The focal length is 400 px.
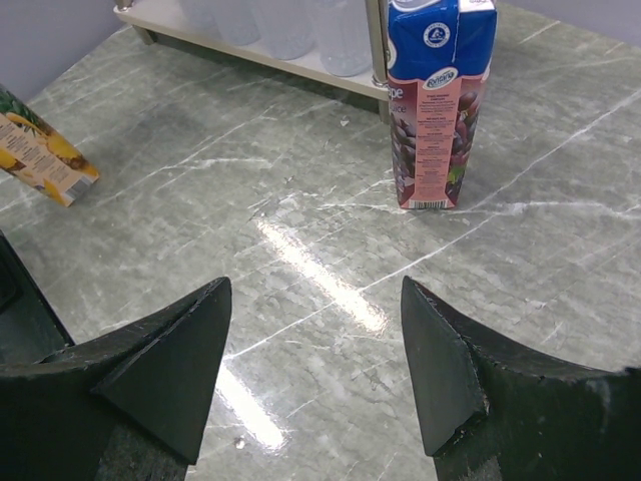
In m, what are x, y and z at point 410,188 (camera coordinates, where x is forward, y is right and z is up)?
(0.398, 0.083, 0.050)

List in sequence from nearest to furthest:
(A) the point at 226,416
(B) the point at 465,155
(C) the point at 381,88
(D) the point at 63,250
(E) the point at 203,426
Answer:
(E) the point at 203,426, (B) the point at 465,155, (A) the point at 226,416, (C) the point at 381,88, (D) the point at 63,250

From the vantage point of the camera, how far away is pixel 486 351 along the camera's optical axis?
79mm

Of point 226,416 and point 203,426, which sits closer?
point 203,426

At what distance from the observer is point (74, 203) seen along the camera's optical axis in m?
0.55

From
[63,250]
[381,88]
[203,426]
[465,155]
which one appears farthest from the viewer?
[63,250]

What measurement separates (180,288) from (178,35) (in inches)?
14.79

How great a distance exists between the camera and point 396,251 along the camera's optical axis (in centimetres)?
42.0

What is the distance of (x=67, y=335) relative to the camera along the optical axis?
456mm

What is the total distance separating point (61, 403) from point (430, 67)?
0.895 feet

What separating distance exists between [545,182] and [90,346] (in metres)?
0.45

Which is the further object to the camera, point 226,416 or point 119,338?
point 226,416

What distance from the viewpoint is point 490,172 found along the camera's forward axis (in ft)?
1.43

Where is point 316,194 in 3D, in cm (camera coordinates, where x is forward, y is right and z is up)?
(47.0, -1.3, 5.2)

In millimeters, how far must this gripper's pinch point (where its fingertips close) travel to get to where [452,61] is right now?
195

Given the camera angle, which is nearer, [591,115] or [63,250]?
[591,115]

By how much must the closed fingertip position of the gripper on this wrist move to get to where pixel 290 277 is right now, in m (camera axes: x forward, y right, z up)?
(0.282, -0.035, -0.024)

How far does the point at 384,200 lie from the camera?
448 millimetres

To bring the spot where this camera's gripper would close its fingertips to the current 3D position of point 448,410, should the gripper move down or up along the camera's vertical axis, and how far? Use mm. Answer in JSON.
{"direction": "down", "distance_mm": 20}

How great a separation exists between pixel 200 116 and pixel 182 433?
1.766 ft

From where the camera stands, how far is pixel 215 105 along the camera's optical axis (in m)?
0.57

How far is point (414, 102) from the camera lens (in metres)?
0.29

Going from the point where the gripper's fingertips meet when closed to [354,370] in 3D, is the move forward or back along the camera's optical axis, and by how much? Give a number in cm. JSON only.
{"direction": "forward", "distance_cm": 22.6}

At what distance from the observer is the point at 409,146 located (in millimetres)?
341

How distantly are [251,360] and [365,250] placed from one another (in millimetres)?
164

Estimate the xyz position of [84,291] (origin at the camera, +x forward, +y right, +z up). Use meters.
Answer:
(0.478, -0.298, -0.065)

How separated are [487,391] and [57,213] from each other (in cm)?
62.8
